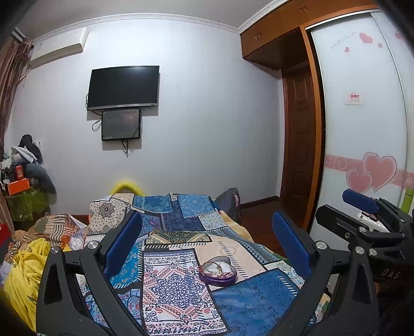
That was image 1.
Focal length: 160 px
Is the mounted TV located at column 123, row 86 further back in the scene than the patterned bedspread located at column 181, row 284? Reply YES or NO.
YES
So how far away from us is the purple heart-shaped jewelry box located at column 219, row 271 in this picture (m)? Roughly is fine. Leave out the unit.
0.4
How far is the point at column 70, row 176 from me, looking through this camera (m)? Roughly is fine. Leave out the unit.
1.2
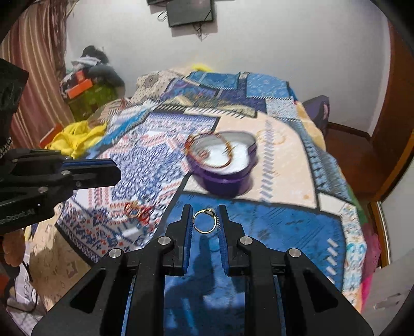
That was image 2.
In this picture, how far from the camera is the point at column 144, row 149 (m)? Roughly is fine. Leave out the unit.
0.3
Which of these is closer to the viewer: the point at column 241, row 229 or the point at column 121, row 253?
point at column 121, row 253
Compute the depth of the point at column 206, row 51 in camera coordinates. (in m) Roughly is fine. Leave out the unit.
1.1
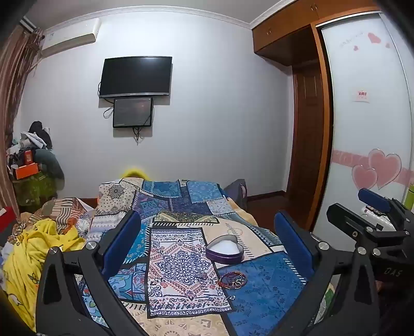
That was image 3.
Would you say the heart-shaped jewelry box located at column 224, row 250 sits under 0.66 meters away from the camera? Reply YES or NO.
YES
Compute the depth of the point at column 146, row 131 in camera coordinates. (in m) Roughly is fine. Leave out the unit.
1.5
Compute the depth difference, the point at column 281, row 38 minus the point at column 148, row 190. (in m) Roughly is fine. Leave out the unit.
0.3
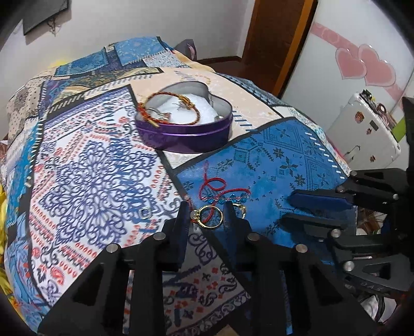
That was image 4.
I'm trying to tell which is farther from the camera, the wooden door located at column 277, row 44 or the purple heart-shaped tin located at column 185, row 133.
wooden door
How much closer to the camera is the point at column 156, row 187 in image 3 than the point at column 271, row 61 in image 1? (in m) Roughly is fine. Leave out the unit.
0.7
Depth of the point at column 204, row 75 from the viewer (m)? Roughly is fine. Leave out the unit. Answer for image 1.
1.6
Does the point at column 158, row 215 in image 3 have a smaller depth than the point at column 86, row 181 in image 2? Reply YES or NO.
NO
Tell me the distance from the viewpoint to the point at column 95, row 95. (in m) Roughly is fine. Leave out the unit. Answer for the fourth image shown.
0.2
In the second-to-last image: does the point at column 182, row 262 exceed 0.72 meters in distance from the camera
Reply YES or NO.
NO
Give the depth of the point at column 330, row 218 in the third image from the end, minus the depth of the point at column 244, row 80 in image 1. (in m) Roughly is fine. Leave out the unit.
-1.7
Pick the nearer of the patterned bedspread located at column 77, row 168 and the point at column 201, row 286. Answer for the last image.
point at column 201, row 286
